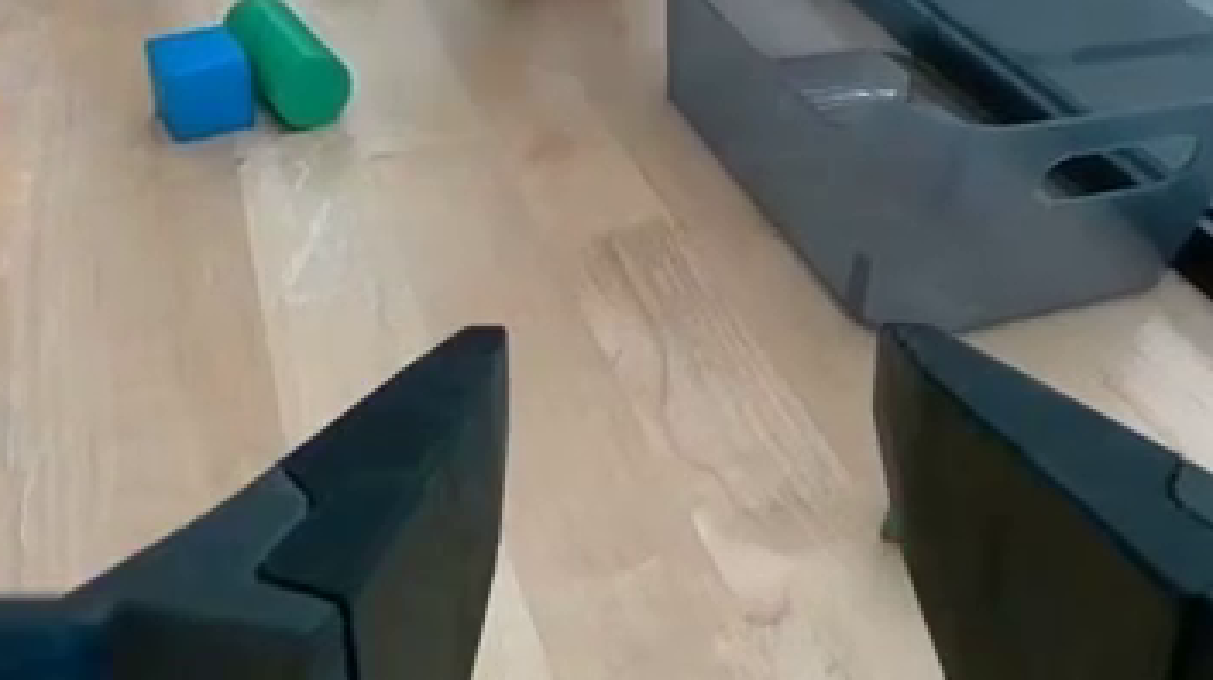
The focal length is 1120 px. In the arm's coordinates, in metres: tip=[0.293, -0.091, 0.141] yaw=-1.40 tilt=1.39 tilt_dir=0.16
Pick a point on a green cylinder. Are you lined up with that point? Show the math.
Green cylinder: at (300, 80)
Spot straight below the gripper: below the image
Gap right in the image ≈ -0.112 m
Gap up in the image ≈ 0.287 m
Image right, in the arm's axes = (cos(yaw), sin(yaw)) = (cos(-1.40), sin(-1.40)) = (0.170, -0.985)
Image up, in the arm's axes = (-sin(yaw), cos(yaw)) = (0.985, 0.170)
Move = gap right × image right + gap up × image up = -0.112 × (0.170, -0.985) + 0.287 × (0.985, 0.170) = (0.264, 0.159) m
Target = tip + move = (0.293, -0.091) + (0.264, 0.159) = (0.557, 0.068) m
Distance to move = √(0.264² + 0.159²) = 0.308 m
Lined up (within 0.02 m)? 0.308 ≥ 0.02, so no
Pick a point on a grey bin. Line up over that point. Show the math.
Grey bin: at (950, 200)
Spot straight below the gripper: below the image
Gap right in the image ≈ 0.095 m
Gap up in the image ≈ 0.180 m
Image right, in the arm's axes = (cos(yaw), sin(yaw)) = (cos(-1.40), sin(-1.40)) = (0.170, -0.985)
Image up, in the arm's axes = (-sin(yaw), cos(yaw)) = (0.985, 0.170)
Move = gap right × image right + gap up × image up = 0.095 × (0.170, -0.985) + 0.180 × (0.985, 0.170) = (0.193, -0.063) m
Target = tip + move = (0.293, -0.091) + (0.193, -0.063) = (0.486, -0.154) m
Distance to move = √(0.193² + (-0.063)²) = 0.203 m
Already lined up (within 0.02 m)? 0.203 ≥ 0.02, so no
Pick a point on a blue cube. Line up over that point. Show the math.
Blue cube: at (194, 56)
Spot straight below the gripper: below the image
Gap right in the image ≈ -0.150 m
Gap up in the image ≈ 0.286 m
Image right, in the arm's axes = (cos(yaw), sin(yaw)) = (cos(-1.40), sin(-1.40)) = (0.170, -0.985)
Image up, in the arm's axes = (-sin(yaw), cos(yaw)) = (0.985, 0.170)
Move = gap right × image right + gap up × image up = -0.150 × (0.170, -0.985) + 0.286 × (0.985, 0.170) = (0.256, 0.196) m
Target = tip + move = (0.293, -0.091) + (0.256, 0.196) = (0.549, 0.105) m
Distance to move = √(0.256² + 0.196²) = 0.322 m
Already lined up (within 0.02 m)? 0.322 ≥ 0.02, so no
